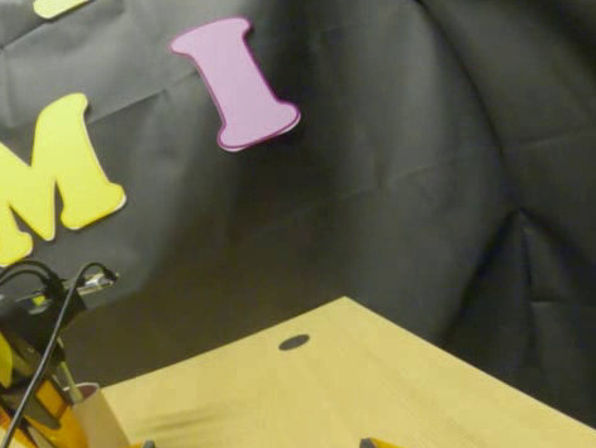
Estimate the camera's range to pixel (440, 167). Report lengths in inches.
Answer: about 29.0 inches
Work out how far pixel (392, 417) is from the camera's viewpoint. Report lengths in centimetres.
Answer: about 32.3 centimetres
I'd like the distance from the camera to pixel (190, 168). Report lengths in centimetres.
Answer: about 72.9 centimetres
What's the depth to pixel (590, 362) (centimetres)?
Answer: about 62.5 centimetres
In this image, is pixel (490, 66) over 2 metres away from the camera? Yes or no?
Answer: no
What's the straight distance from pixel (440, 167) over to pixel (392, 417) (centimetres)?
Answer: about 55.4 centimetres
